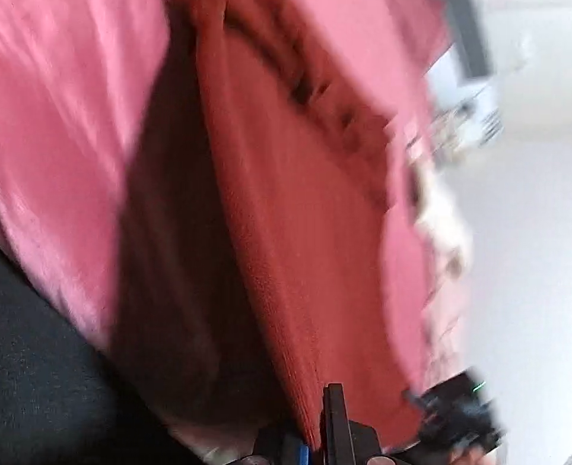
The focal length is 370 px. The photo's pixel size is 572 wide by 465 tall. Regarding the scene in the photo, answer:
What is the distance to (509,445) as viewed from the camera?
3.447 feet

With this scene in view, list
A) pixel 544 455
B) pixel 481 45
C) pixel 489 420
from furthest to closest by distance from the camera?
1. pixel 481 45
2. pixel 544 455
3. pixel 489 420

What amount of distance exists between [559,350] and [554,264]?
19.02 inches

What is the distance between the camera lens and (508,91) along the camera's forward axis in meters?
1.888

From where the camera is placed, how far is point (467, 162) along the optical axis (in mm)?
2216

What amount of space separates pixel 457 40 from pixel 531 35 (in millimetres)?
483

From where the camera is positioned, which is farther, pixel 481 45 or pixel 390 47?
pixel 481 45

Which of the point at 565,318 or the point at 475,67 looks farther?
the point at 475,67

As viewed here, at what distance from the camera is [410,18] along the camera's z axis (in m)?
1.440

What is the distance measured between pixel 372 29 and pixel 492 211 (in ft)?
4.852

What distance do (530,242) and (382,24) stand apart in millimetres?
1373

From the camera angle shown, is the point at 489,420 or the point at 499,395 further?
the point at 499,395

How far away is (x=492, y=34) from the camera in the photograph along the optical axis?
161.8 centimetres

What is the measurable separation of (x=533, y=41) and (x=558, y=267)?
132.2 cm

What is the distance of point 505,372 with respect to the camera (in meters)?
1.317

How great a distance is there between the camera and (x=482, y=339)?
1.493 meters

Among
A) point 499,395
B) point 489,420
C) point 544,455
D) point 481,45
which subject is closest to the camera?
point 489,420

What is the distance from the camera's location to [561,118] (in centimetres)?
191.2

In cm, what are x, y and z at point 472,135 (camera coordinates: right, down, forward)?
(118.9, -68.3, 212.4)

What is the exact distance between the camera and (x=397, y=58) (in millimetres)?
1134

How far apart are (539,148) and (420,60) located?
44.03 inches

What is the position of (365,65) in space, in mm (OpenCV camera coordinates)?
(155, -355, 699)

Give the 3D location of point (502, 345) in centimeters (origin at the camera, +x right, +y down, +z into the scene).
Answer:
(99.5, 48.6, 141.4)
